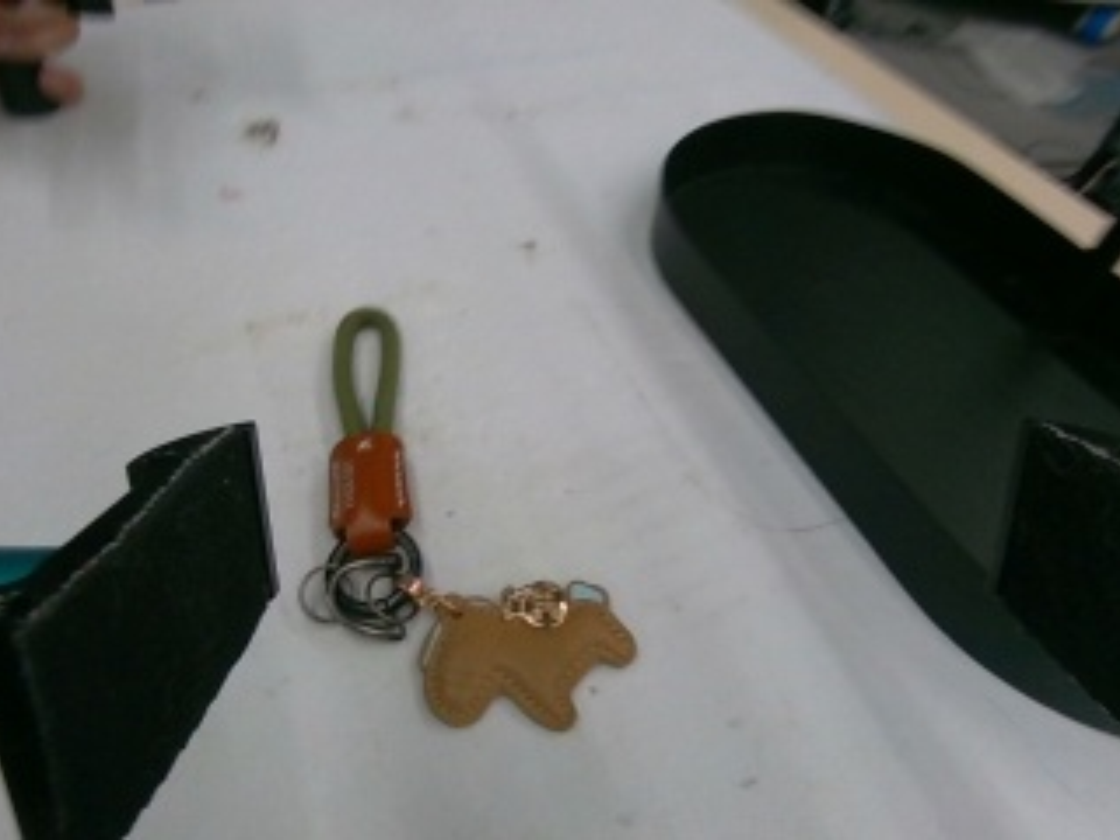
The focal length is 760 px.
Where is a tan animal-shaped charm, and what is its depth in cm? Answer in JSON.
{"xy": [516, 649], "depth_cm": 20.4}
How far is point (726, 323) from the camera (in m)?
0.277
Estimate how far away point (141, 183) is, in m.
0.334
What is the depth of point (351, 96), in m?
0.401
